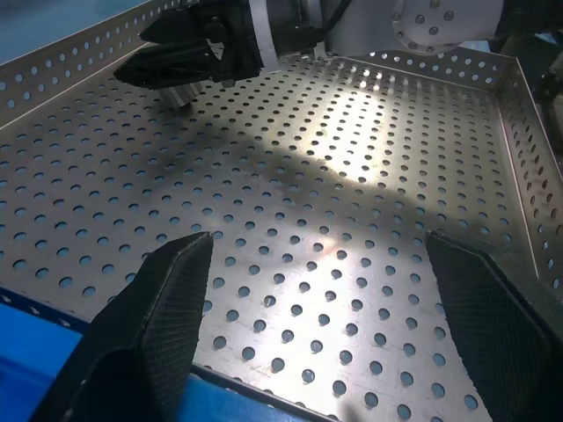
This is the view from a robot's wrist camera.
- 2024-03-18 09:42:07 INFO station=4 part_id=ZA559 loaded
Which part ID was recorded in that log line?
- ZA559
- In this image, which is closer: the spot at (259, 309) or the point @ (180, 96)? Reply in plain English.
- The spot at (259, 309).
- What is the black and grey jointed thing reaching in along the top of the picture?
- A robot arm with a gripper
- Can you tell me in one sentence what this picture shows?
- A wrist-camera view looks down on a shiny metal surface full of round holes, with dark gripper fingers at the lower edge and part of another robot arm reaching in from the top.
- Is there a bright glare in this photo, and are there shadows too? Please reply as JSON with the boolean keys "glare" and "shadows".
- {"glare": true, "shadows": true}
